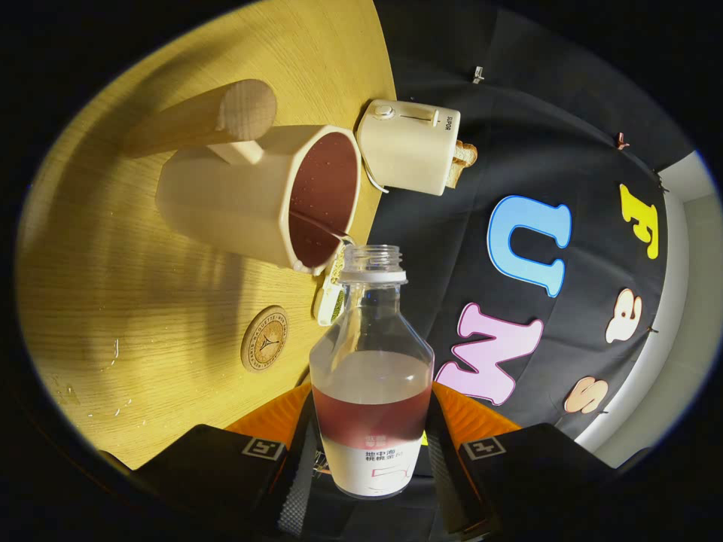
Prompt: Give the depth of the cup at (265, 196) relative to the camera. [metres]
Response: Somewhere near 0.075 metres.

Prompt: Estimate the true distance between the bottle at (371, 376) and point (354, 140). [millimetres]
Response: I get 129 millimetres.

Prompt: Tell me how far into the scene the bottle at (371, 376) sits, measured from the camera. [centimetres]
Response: It's 9.3 centimetres away.

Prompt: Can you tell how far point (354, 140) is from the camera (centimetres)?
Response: 11.1 centimetres or so.

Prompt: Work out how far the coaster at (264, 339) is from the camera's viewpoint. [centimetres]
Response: It's 25.0 centimetres away.

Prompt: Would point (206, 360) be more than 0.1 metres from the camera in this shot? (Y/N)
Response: Y.

